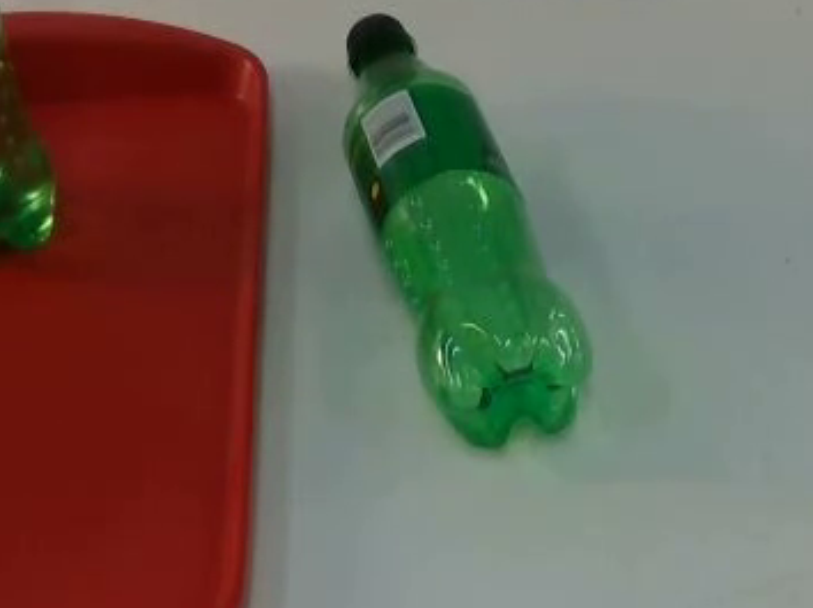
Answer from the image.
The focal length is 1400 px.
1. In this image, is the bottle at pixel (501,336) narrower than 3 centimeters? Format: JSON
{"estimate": false}
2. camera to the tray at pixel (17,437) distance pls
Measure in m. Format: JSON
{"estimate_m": 0.528}
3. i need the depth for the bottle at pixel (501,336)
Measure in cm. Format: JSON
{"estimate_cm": 48.7}
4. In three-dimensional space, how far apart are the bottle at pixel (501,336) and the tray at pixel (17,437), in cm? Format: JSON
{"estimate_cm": 19.0}
